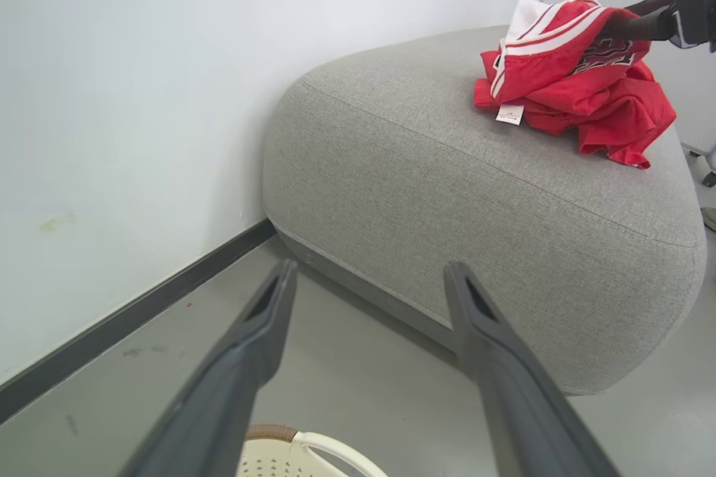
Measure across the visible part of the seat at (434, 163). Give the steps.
Physical size ~ 52.4 cm
Endpoints: (296, 82), (688, 312)
Size in the image = sqrt((688 - 296)**2 + (312 - 82)**2) = 454 px
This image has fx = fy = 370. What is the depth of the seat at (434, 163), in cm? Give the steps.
Depth = focal length * physical size / size in the image = 370 * 52.4 / 454 = 42.7 cm
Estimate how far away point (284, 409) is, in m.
0.49
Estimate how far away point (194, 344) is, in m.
0.52
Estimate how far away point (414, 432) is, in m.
0.50
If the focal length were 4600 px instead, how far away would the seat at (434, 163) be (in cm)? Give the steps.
Depth = focal length * physical size / size in the image = 4600 * 52.4 / 454 = 530.9 cm
